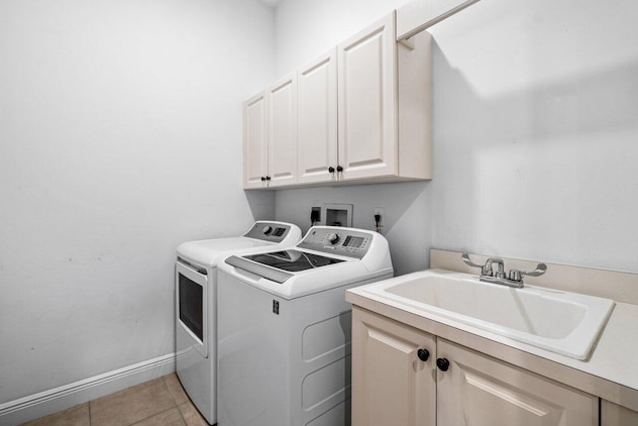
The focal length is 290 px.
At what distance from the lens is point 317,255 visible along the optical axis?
1642mm

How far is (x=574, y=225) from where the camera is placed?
110 cm

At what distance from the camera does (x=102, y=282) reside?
1876mm

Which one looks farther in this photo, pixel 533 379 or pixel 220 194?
pixel 220 194

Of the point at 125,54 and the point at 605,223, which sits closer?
the point at 605,223

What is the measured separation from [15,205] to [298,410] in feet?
6.12

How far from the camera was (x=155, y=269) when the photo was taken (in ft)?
6.81

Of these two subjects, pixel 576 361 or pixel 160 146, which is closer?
pixel 576 361

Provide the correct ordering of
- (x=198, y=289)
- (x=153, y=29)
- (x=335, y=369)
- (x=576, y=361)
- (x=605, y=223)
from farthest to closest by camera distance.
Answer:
(x=153, y=29)
(x=198, y=289)
(x=335, y=369)
(x=605, y=223)
(x=576, y=361)

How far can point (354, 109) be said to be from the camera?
1.50 metres

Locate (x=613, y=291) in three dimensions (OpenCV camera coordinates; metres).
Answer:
(1.01, 0.27, 1.01)

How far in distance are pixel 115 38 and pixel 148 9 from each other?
34 cm

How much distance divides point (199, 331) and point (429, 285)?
1.30 metres

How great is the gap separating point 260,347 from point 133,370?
1.34 m

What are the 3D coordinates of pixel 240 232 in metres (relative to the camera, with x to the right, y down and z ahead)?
(-0.67, 0.17, 2.49)

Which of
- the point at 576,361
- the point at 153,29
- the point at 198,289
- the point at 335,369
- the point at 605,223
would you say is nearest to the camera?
the point at 576,361

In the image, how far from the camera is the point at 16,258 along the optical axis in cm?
162

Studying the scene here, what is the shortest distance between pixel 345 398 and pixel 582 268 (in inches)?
43.4

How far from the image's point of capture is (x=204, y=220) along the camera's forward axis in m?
2.28

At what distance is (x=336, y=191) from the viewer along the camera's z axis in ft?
6.88

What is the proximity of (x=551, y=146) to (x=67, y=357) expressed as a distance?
277 centimetres

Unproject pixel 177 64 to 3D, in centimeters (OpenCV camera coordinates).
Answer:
(-105, -111, 215)

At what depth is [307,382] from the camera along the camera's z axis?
1187mm
